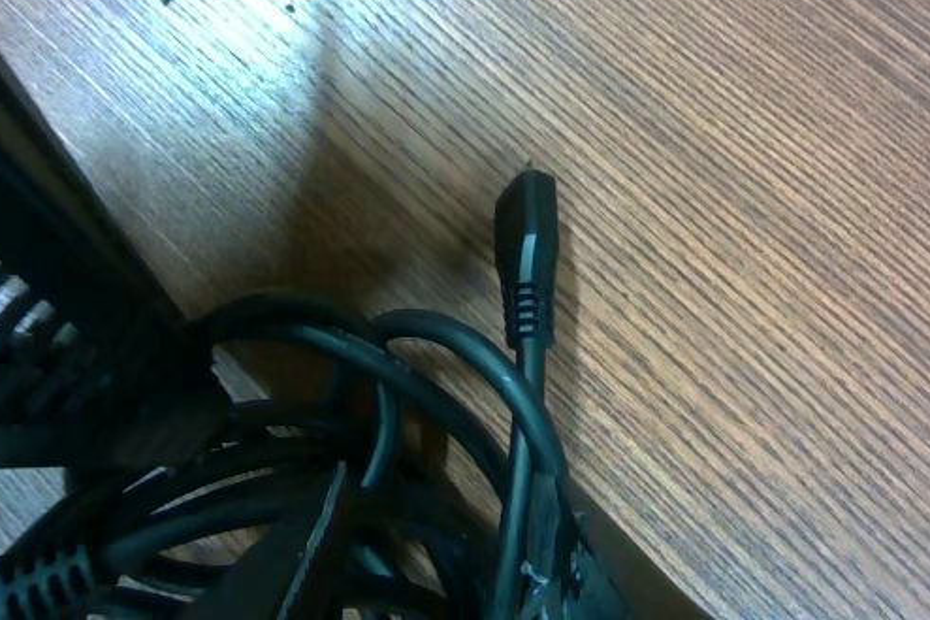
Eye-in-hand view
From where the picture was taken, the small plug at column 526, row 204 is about 124 mm away.
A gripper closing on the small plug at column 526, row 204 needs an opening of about 12 mm.
